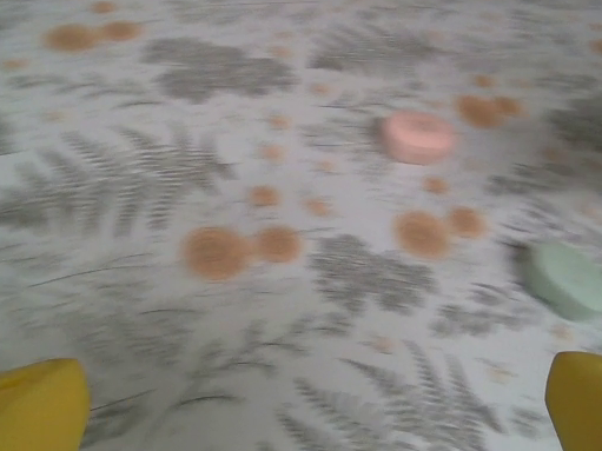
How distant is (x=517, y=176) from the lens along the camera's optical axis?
0.390 meters

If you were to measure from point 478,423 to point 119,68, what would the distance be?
36.2 cm

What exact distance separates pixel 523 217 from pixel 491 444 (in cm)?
18.2

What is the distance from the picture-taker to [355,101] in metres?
0.404

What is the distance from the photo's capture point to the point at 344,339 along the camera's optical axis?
273mm

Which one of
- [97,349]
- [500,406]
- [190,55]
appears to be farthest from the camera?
[190,55]

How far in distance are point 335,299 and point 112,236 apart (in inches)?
5.62

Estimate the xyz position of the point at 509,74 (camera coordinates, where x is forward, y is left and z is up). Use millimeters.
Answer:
(483, -225, 163)

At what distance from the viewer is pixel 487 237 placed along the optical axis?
0.342 m

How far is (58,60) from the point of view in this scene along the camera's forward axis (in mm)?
361

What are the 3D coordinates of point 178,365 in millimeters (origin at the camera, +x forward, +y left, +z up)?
(247, 65, -74)

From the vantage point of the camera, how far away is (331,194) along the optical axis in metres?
0.336

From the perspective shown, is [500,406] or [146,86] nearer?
[500,406]

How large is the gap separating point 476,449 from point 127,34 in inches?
16.03

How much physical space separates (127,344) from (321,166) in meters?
0.184

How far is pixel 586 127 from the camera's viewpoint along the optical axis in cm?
45.4

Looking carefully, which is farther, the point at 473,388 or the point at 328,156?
the point at 328,156

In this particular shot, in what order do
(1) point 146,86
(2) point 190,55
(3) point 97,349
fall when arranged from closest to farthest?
(3) point 97,349
(1) point 146,86
(2) point 190,55

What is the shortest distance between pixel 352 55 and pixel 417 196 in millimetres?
175

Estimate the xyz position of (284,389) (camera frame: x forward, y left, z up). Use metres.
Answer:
(0.250, 0.009, -0.088)

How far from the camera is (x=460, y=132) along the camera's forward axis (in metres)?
0.408

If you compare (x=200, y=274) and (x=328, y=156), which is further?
(x=328, y=156)

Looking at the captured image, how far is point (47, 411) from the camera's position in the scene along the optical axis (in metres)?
0.082
